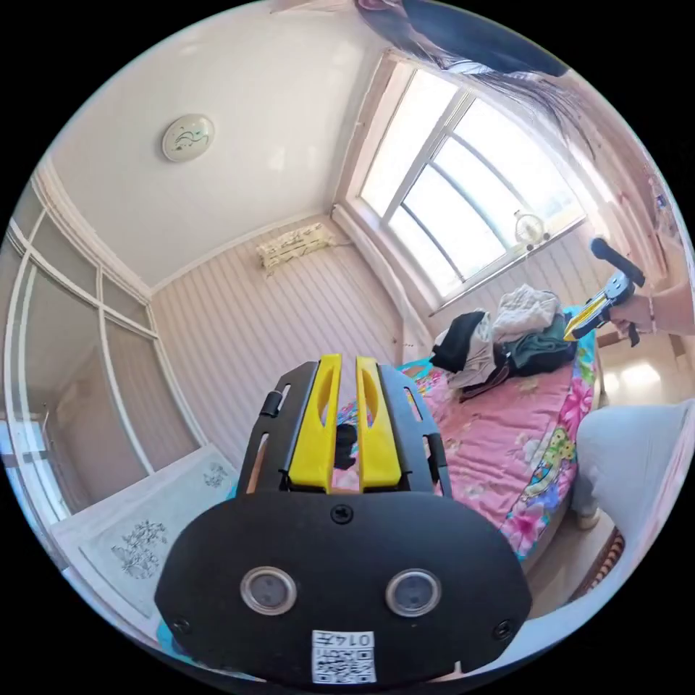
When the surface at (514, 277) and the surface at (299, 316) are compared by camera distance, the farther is the surface at (299, 316).
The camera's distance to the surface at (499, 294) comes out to 5 ft.
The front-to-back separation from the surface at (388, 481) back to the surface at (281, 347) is 7 ft.
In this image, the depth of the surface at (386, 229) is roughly 8 ft.
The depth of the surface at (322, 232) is 7 ft.
